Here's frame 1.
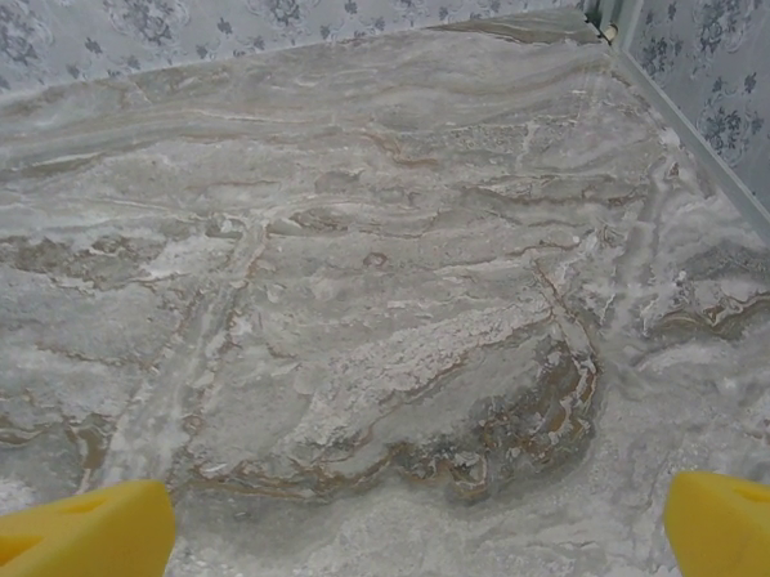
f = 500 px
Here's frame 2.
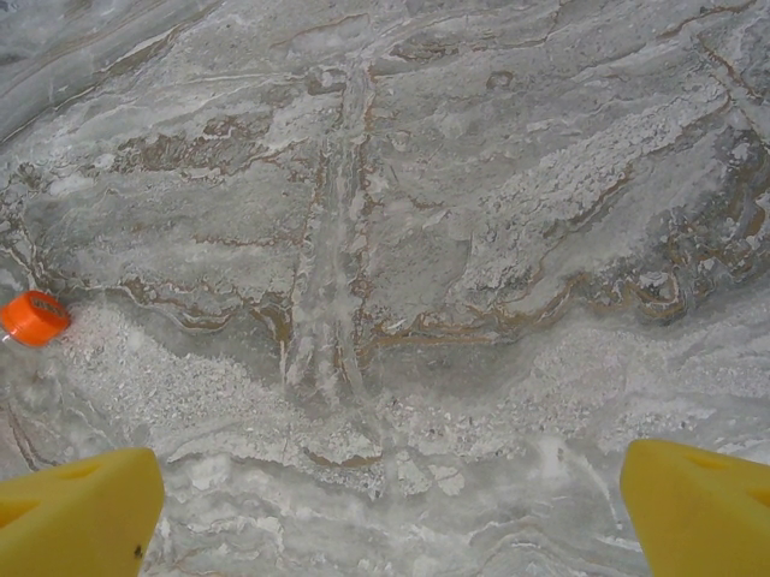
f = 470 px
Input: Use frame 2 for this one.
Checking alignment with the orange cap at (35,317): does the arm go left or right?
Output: Left.
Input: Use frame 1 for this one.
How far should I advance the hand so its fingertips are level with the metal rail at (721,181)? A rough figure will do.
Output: ~267 millimeters.
